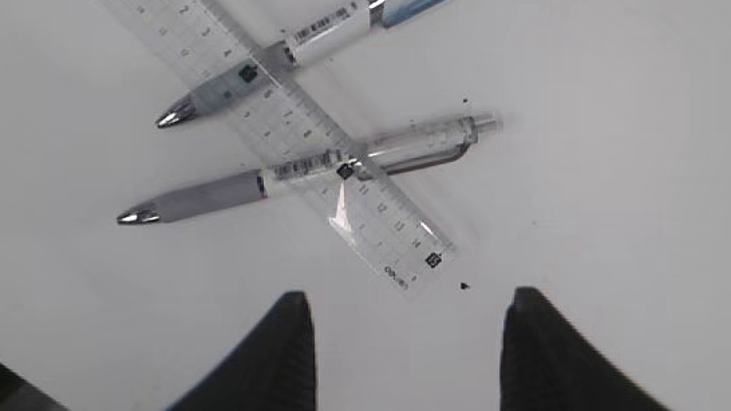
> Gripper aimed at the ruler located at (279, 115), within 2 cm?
Nope
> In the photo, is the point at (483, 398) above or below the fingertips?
Below
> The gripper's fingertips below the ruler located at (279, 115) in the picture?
Yep
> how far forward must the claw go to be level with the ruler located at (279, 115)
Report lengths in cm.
Approximately 13.1 cm
